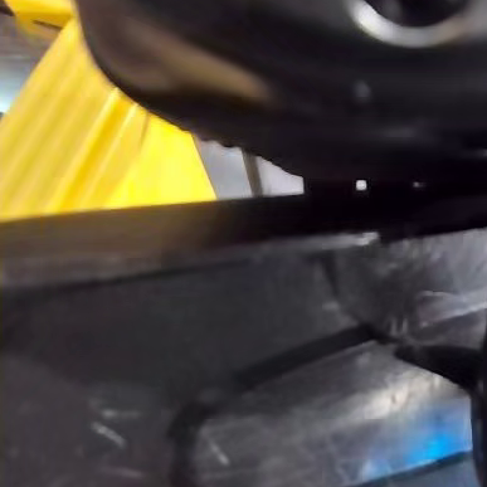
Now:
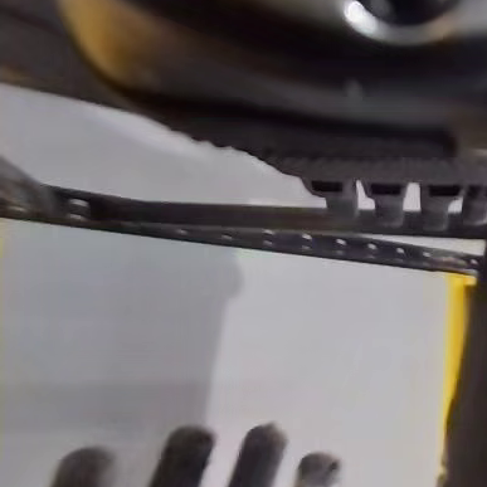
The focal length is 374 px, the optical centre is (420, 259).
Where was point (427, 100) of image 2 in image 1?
moved
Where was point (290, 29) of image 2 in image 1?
on the gripper
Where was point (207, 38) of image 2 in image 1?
on the gripper
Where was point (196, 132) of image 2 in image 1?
on the gripper
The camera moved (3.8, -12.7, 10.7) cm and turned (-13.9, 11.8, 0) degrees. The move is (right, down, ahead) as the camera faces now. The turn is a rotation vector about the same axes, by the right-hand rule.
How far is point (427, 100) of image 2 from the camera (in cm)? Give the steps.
Same point in image 1: it moved, so can't triangulate
Depth: about 4.9 cm
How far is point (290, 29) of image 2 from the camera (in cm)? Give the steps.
Same point in image 1: it moves with the camera, so can't triangulate
Depth: about 4.4 cm
